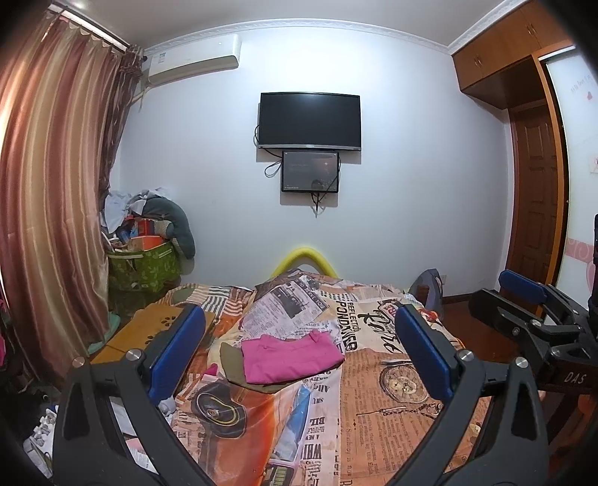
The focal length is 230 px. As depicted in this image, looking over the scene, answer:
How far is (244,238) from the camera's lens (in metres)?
1.727

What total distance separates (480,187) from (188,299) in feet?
8.109

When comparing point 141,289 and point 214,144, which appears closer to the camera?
point 141,289

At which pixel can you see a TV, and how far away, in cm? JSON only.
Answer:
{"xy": [310, 120], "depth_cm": 148.2}

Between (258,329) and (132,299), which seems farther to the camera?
(132,299)

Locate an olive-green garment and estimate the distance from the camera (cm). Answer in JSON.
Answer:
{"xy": [234, 365], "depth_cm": 53.3}

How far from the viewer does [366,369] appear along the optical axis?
18.68 inches

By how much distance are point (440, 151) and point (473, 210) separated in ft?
2.128

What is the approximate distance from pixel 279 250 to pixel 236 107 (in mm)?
1178

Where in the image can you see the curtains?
(49,206)

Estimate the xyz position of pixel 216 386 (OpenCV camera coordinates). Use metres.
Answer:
(-0.192, 0.335, 0.427)

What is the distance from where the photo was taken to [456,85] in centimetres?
142.7

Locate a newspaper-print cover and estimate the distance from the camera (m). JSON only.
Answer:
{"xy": [392, 411], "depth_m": 0.323}

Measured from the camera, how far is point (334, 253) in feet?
5.742

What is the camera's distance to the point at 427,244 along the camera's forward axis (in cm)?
174.0

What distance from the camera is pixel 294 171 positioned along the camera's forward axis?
1.553 m

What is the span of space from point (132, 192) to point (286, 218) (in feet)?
4.769

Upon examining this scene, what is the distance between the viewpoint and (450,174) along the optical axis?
1616 millimetres

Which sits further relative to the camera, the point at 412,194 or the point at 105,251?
the point at 412,194

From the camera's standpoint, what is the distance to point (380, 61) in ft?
4.655

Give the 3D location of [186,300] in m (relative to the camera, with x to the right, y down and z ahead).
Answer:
(-0.559, 0.291, 1.009)
